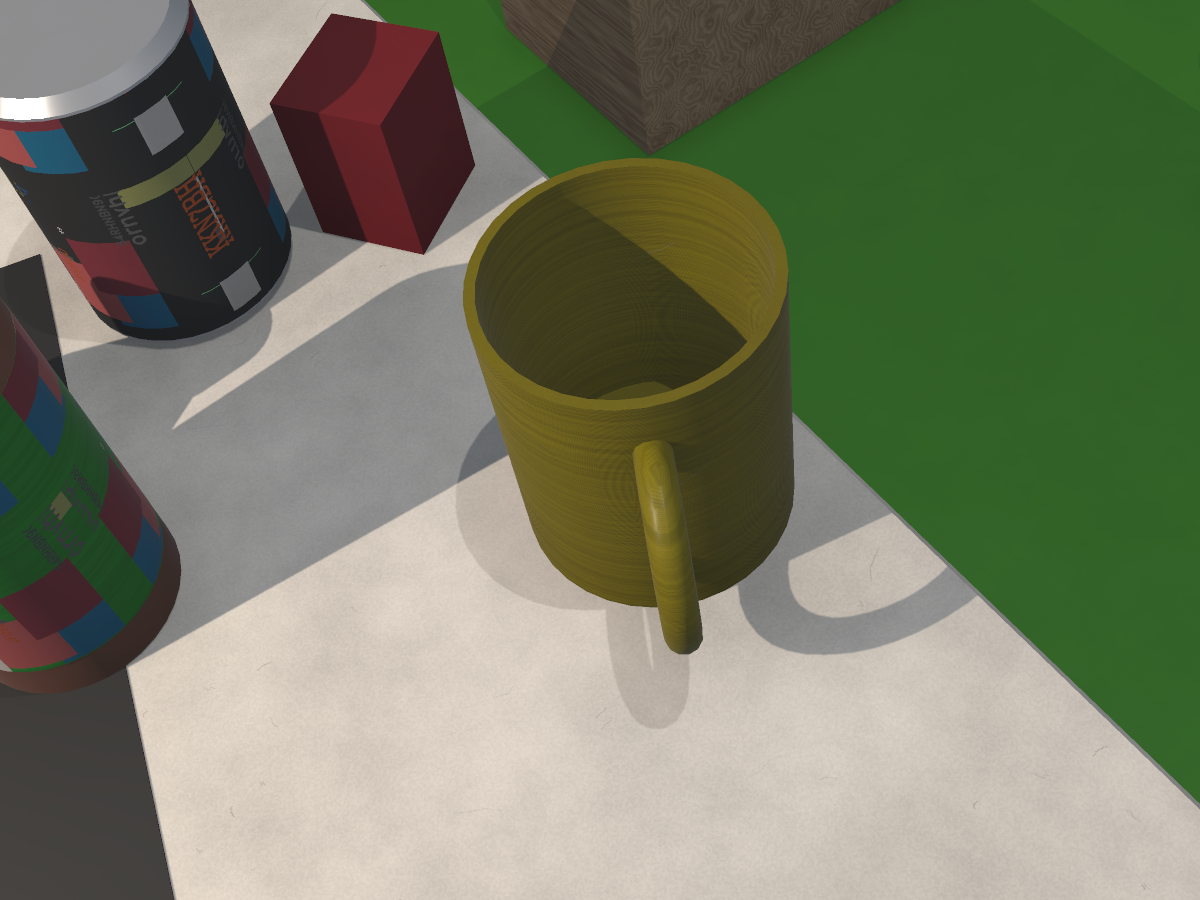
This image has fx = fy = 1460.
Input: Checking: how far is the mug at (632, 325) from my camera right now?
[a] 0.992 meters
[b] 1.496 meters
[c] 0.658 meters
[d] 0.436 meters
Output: d
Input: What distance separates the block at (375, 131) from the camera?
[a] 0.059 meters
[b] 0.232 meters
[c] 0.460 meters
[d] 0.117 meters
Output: c
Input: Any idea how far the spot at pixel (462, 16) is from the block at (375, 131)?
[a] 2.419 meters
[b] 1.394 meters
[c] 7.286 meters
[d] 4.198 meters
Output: b
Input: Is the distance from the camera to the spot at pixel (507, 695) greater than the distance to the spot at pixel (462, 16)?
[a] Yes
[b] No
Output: b
